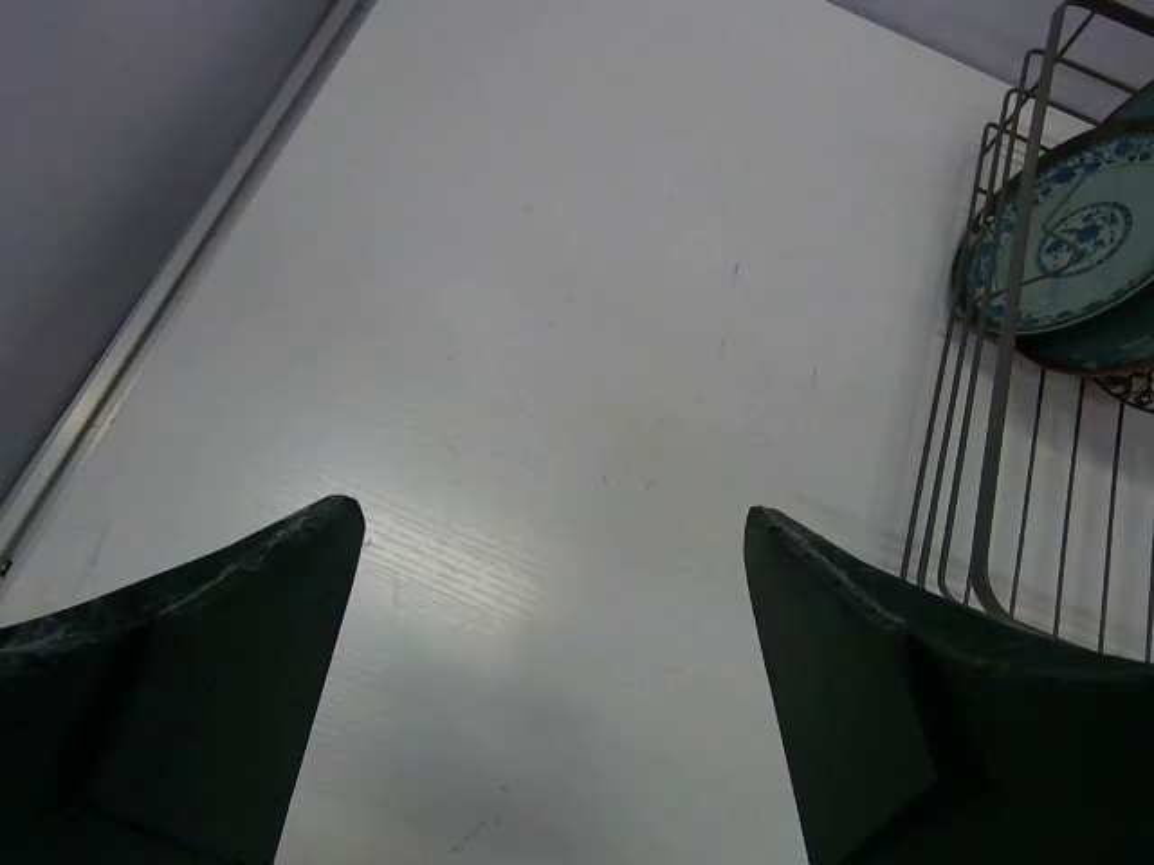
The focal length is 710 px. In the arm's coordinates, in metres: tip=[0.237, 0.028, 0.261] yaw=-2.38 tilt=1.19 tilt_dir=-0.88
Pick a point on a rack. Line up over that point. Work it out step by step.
Rack: at (1035, 469)
Going straight down, the gripper lands at: (484, 605)
Gap right in the picture ≈ 0.356 m
Gap up in the picture ≈ 0.093 m
Picture right, in the arm's axes = (cos(yaw), sin(yaw)) = (cos(-2.38), sin(-2.38)) = (-0.724, -0.690)
Picture up, in the arm's axes = (-sin(yaw), cos(yaw)) = (0.690, -0.724)
Move = gap right × picture right + gap up × picture up = 0.356 × (-0.724, -0.690) + 0.093 × (0.690, -0.724) = (-0.194, -0.313) m
Goal = tip + move = (0.237, 0.028) + (-0.194, -0.313) = (0.043, -0.285) m
Length of the move = √((-0.194)² + (-0.313)²) = 0.368 m
Already lined up (within 0.02 m)? 0.368 ≥ 0.02, so no
